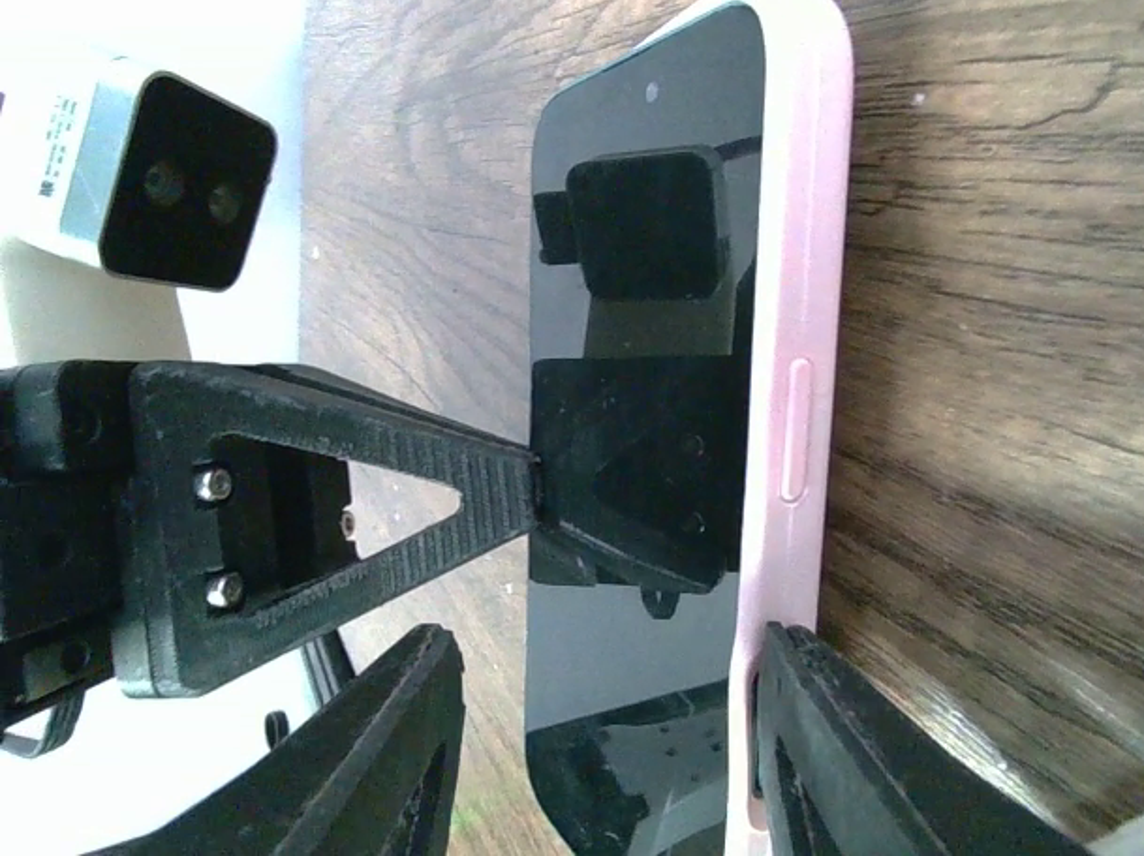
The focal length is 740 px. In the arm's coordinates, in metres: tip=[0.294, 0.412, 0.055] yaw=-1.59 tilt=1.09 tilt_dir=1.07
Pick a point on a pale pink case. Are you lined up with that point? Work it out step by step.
Pale pink case: pixel (808, 96)
Where the gripper would land if lowered vertically: (712, 648)
Offset right in the picture ≈ 0.017 m
Offset up in the picture ≈ 0.071 m
Picture right, in the arm's axes = (cos(yaw), sin(yaw)) = (cos(-1.59), sin(-1.59)) = (-0.019, -1.000)
Picture up, in the arm's axes = (-sin(yaw), cos(yaw)) = (1.000, -0.019)
Move = offset right × picture right + offset up × picture up = 0.017 × (-0.019, -1.000) + 0.071 × (1.000, -0.019) = (0.071, -0.018) m
New position = tip + move = (0.294, 0.412) + (0.071, -0.018) = (0.365, 0.394) m
Length of the move = √(0.071² + (-0.018)²) = 0.073 m
Lined up (within 0.02 m)? 0.073 ≥ 0.02, so no
